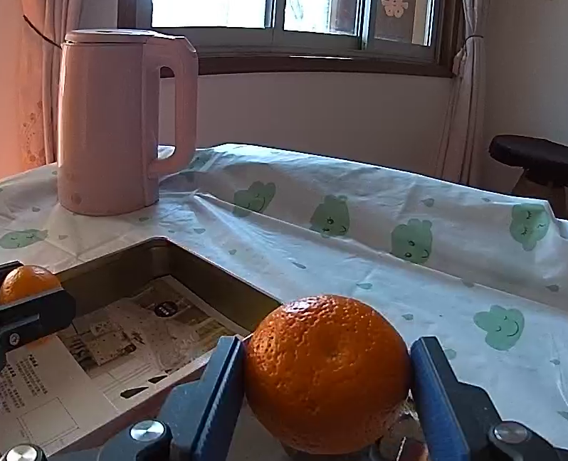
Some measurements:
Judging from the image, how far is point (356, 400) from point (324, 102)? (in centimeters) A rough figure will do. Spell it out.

one hundred sixty-eight centimetres

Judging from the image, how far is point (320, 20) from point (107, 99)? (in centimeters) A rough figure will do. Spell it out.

one hundred forty-six centimetres

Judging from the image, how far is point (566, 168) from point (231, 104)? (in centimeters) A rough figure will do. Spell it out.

one hundred forty-six centimetres

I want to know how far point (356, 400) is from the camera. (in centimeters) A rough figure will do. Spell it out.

ten centimetres

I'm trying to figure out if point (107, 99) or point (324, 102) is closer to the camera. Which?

point (107, 99)

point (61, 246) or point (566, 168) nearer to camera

point (61, 246)

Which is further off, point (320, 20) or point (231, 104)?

point (320, 20)

